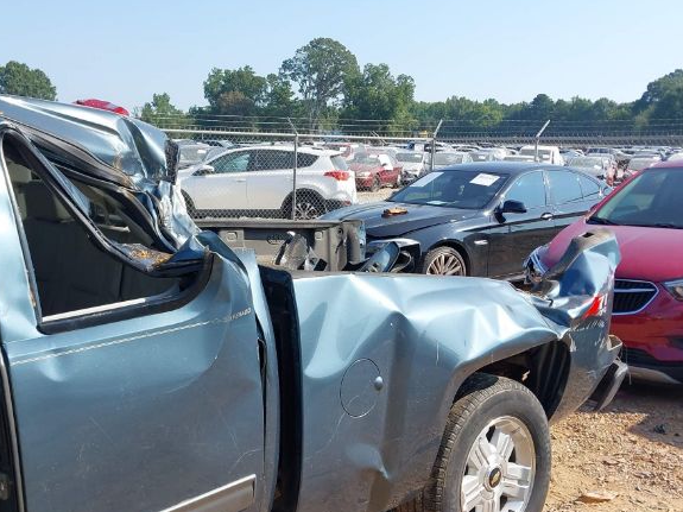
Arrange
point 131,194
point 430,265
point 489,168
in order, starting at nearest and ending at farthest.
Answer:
point 131,194
point 430,265
point 489,168

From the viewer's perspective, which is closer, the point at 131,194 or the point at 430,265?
the point at 131,194

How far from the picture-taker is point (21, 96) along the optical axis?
2.39 meters

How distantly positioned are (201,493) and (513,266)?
716cm

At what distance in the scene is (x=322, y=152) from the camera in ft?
50.3

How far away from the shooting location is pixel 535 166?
949 cm

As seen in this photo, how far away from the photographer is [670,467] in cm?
441

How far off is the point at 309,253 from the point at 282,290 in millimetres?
1531

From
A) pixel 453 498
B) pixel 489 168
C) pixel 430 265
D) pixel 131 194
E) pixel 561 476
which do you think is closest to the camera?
pixel 131 194

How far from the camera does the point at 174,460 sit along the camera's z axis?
214 cm

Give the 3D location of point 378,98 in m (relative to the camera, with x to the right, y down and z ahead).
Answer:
(3.35, -14.62, 73.52)

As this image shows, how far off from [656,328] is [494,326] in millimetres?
2630

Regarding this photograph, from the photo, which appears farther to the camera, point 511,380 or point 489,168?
point 489,168

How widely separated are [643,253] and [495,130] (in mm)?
41138

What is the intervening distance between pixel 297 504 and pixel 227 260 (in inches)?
32.7

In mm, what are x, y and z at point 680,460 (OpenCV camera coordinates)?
(1885, 1144, 4506)

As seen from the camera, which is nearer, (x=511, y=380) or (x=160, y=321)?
(x=160, y=321)

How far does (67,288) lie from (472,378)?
5.30ft

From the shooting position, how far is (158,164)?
99.8 inches

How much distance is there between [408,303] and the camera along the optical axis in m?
2.79

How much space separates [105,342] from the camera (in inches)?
79.6

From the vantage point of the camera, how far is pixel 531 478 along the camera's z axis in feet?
10.9

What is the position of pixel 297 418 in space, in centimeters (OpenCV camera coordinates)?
(-14, 51, 246)
